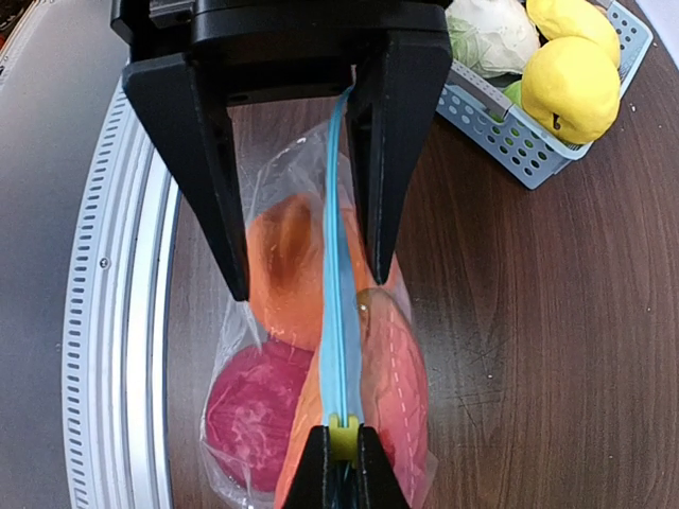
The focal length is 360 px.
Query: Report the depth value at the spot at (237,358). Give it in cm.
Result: ~14.5 cm
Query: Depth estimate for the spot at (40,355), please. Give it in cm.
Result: ~27.7 cm
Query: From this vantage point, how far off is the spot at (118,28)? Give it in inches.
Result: ~2.8 in
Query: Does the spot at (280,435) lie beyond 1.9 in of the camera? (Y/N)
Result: Y
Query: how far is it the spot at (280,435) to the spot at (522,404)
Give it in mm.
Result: ~226 mm
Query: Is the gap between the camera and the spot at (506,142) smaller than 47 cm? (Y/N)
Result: Y
